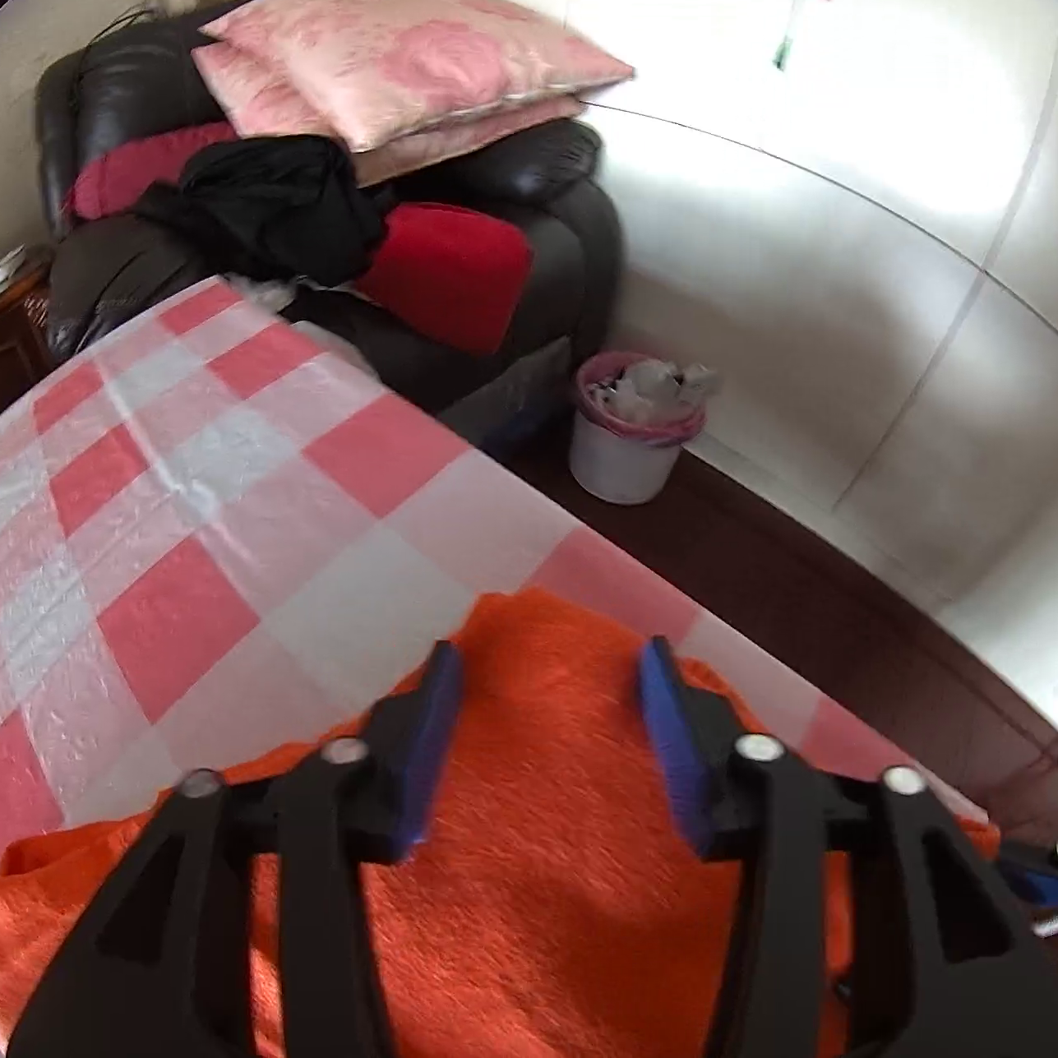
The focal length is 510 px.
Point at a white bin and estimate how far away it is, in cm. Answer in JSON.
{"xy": [626, 434], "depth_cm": 81.2}
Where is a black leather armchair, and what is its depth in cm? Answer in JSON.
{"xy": [553, 205], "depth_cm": 69.3}
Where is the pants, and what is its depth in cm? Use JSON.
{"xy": [545, 811], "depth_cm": 8.9}
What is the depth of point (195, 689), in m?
0.124
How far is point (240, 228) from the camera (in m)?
0.406
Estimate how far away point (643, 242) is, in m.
0.813
